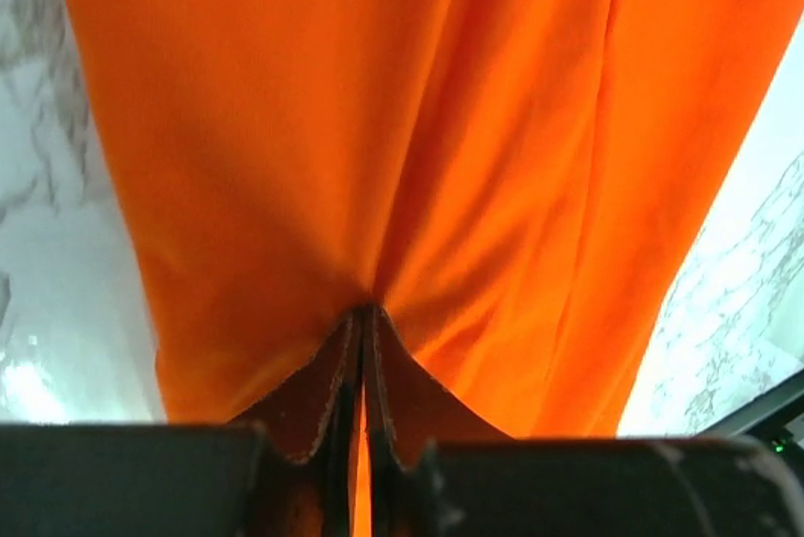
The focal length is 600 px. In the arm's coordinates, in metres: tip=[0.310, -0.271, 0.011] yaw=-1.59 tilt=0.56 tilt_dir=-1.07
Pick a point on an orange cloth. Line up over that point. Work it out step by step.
Orange cloth: pixel (464, 101)
Spot straight below the gripper: (353, 315)
Error right in the picture ≈ 0.027 m
Error up in the picture ≈ 0.053 m
Picture right, in the arm's axes = (cos(yaw), sin(yaw)) = (cos(-1.59), sin(-1.59)) = (-0.019, -1.000)
Picture up, in the arm's axes = (-sin(yaw), cos(yaw)) = (1.000, -0.019)
Move = error right · picture right + error up · picture up = 0.027 · (-0.019, -1.000) + 0.053 · (1.000, -0.019) = (0.052, -0.028) m
Target = tip + move = (0.310, -0.271) + (0.052, -0.028) = (0.362, -0.299) m
Distance to move = √(0.052² + (-0.028)²) = 0.059 m
Already lined up (within 0.02 m)? 0.059 ≥ 0.02, so no
